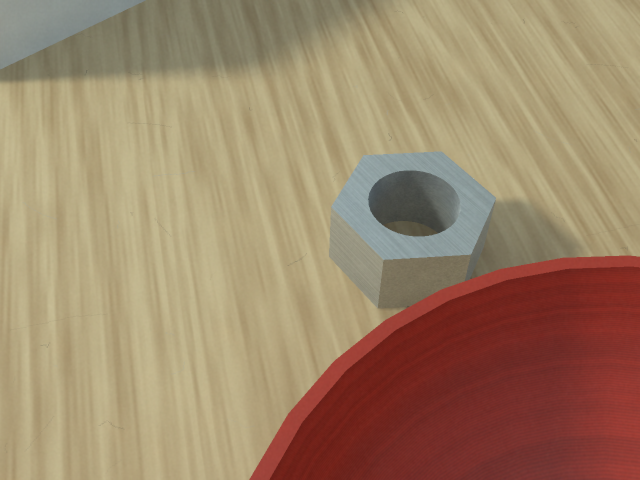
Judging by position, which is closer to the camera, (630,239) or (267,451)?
(267,451)

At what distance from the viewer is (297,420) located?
5.78 inches

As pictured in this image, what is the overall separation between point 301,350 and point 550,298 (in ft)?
0.223

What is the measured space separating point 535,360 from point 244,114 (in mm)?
137

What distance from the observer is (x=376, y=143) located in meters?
0.268

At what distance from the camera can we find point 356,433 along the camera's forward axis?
162 mm

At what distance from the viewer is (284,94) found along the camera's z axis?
283 mm

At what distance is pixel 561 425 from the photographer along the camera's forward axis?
0.184 meters

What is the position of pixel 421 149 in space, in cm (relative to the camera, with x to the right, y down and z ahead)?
(3.2, -2.9, 26.6)

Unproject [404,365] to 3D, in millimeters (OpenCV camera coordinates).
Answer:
(17, 25, 167)

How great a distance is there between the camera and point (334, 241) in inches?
8.97

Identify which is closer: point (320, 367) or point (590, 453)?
point (590, 453)

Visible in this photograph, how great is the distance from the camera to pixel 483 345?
0.176 metres

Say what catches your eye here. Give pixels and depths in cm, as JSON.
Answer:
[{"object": "nut", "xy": [411, 199], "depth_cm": 23.9}]

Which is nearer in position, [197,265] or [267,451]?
[267,451]

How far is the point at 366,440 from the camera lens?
16.5cm

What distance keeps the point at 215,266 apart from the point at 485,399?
88mm

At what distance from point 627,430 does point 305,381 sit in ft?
0.248
